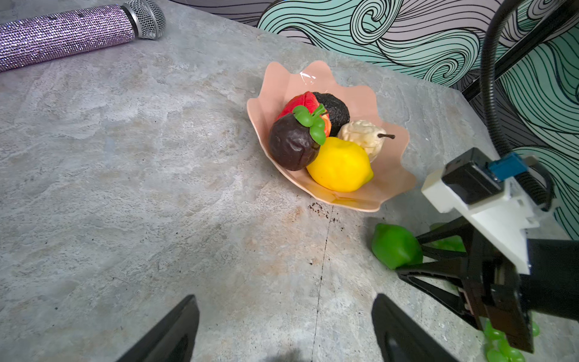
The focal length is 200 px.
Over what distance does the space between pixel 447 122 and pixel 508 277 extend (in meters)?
0.522

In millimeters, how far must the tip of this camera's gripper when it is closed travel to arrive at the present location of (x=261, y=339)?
135

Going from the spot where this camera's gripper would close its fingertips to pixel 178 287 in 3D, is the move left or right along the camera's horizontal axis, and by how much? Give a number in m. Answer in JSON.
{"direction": "left", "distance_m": 0.101}

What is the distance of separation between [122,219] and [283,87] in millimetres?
262

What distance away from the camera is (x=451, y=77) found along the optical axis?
67.7 cm

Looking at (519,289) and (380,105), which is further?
(380,105)

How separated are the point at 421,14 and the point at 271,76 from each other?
503mm

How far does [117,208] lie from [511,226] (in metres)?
0.359

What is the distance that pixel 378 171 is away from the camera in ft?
1.028

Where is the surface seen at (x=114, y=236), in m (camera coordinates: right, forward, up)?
(-0.166, 0.197, -0.045)

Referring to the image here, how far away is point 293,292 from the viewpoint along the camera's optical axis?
22.5 centimetres

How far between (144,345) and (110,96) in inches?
12.43

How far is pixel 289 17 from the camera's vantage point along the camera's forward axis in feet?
1.594

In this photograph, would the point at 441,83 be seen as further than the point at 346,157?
Yes

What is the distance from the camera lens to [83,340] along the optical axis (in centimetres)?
15.9

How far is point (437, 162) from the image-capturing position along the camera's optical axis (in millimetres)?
443

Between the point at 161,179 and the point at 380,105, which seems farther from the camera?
the point at 380,105

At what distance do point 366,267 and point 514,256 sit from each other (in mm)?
140

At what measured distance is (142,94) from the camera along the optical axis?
0.283 meters

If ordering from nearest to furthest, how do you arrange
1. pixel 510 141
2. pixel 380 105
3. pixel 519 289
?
pixel 519 289 < pixel 380 105 < pixel 510 141

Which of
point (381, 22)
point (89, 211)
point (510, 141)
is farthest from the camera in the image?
point (510, 141)

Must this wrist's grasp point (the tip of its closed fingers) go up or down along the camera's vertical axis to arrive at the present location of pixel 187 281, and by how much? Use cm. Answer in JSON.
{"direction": "down", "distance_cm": 3.6}

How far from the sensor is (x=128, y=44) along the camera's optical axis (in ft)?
1.042

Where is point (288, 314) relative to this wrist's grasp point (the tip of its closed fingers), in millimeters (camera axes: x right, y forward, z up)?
(4, 119, -74)

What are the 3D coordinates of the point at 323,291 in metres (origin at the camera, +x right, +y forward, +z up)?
(0.044, 0.235, -0.114)

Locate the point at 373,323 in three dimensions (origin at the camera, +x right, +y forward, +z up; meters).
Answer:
(0.041, 0.094, -0.060)

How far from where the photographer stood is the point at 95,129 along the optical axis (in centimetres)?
24.0
